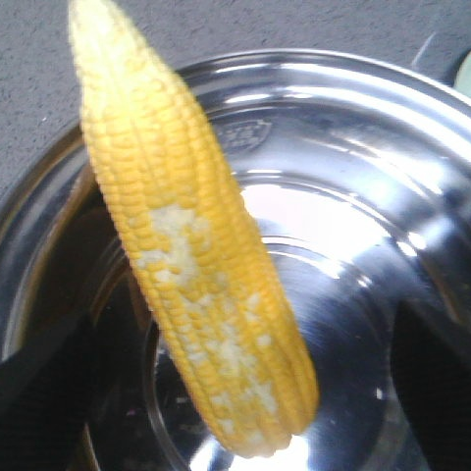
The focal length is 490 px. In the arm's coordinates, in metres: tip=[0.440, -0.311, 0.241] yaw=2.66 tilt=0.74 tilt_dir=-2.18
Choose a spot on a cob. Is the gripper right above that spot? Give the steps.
Cob: pixel (201, 264)
Going straight down, the gripper lands at: (221, 354)
Error right in the picture ≈ -0.010 m
Error up in the picture ≈ 0.028 m
Picture right, in the arm's axes = (cos(yaw), sin(yaw)) = (cos(2.66), sin(2.66)) = (-0.886, 0.463)
Picture up, in the arm's axes = (-sin(yaw), cos(yaw)) = (-0.463, -0.886)
Move = error right * picture right + error up * picture up = -0.010 * (-0.886, 0.463) + 0.028 * (-0.463, -0.886) = (-0.004, -0.029) m
Target = tip + move = (0.440, -0.311) + (-0.004, -0.029) = (0.436, -0.340) m
Distance to move = sqrt((-0.004)^2 + (-0.029)^2) = 0.029 m
Lined up (within 0.02 m)? 0.029 >= 0.02, so no
